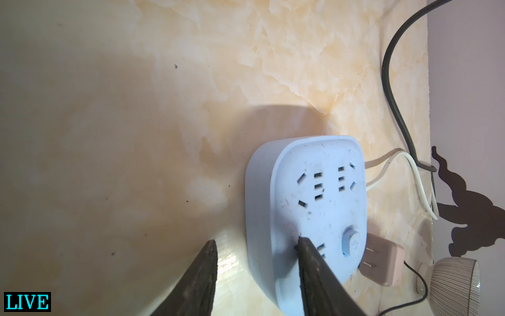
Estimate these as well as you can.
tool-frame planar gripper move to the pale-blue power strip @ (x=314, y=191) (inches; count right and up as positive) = (1.4, 0.8)
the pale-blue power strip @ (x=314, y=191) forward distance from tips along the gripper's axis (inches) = 0.9
